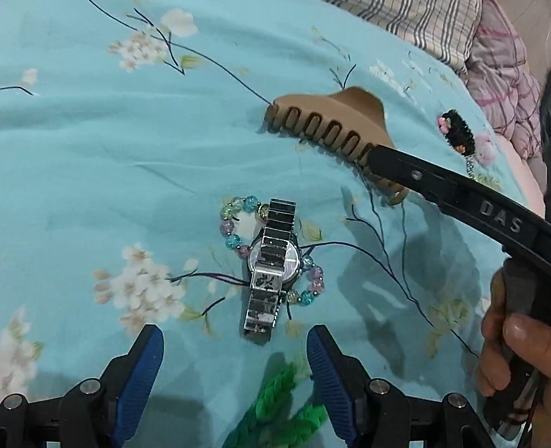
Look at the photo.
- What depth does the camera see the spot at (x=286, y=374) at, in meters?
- Around 0.133 m.
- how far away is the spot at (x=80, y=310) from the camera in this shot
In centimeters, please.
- Around 10.0 cm.
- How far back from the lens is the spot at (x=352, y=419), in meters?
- Around 0.064 m.
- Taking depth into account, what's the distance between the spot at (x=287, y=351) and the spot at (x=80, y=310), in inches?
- Around 4.2 in.
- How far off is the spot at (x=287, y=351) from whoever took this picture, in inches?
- Around 5.6 in.
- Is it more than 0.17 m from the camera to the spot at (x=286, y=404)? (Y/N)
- N.
